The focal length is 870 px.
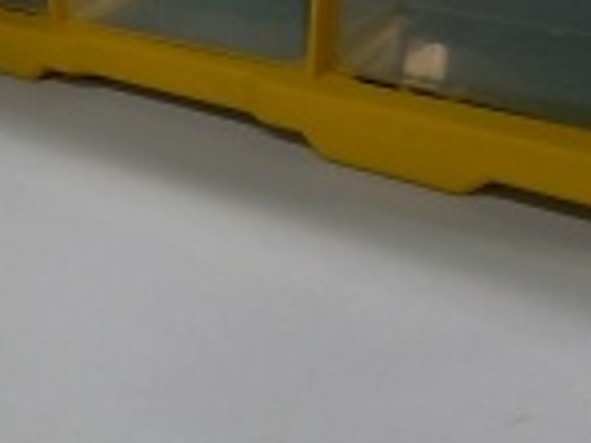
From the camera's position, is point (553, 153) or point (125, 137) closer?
point (553, 153)

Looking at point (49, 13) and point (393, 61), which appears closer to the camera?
point (393, 61)

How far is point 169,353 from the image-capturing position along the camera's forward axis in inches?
9.00

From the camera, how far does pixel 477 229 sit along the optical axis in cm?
28.1

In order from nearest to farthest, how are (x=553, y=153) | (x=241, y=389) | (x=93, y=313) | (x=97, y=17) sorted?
(x=241, y=389) < (x=93, y=313) < (x=553, y=153) < (x=97, y=17)

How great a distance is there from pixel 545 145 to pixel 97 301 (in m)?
0.14

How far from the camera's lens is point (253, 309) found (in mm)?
245

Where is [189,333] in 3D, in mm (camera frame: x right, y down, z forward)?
(-29, 30, 236)

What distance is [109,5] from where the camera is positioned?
1.157 feet

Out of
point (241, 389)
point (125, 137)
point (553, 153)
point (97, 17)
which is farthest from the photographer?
point (97, 17)

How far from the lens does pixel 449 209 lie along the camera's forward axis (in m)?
0.29

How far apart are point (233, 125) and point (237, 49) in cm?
2.8

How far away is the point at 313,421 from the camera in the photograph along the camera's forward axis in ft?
0.69

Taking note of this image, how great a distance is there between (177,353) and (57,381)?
0.107ft

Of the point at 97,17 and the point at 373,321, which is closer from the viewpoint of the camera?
the point at 373,321

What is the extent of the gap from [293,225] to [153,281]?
50mm

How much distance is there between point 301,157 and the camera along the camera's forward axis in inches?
12.45

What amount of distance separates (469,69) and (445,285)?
75mm

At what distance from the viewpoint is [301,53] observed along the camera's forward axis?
0.32 metres

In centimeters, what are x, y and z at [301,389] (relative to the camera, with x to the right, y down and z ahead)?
(0.1, 4.2, 21.9)

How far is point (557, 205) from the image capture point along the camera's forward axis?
0.29m

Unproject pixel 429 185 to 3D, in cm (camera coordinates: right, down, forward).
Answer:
(4.1, -1.1, 30.0)

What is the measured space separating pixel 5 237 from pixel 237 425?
4.41 inches
